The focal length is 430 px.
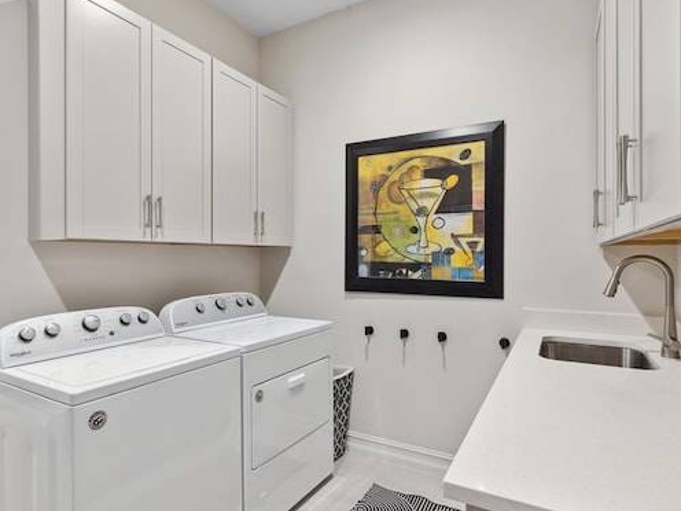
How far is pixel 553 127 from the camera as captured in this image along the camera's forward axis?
2.14m

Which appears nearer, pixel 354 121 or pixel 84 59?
pixel 84 59

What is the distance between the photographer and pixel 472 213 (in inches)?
91.1

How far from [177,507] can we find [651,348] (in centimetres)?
189

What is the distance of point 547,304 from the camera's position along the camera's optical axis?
2.17m

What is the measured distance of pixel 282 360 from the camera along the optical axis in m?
1.96

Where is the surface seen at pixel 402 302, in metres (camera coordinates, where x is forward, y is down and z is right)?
(2.53, 0.27, 0.36)

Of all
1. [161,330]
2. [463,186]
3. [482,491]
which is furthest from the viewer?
[463,186]

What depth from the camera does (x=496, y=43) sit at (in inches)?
89.4

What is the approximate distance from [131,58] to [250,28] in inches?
51.3

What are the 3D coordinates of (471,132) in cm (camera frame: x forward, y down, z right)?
(231, -66, 70)

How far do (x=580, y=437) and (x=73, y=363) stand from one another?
61.3 inches

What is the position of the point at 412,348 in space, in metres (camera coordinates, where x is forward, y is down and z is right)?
(2.50, 0.53, 0.41)

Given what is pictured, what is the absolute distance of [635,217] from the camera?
3.40 feet

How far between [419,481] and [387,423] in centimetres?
35

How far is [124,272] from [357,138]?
60.3 inches

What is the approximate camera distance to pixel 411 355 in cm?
251

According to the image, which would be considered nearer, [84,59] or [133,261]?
[84,59]

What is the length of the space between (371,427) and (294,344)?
96 cm

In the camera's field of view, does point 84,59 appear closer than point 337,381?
Yes

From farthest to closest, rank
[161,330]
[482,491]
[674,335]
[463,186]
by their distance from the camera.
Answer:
[463,186], [161,330], [674,335], [482,491]

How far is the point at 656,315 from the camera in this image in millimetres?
1964

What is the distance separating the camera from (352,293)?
2.69 metres
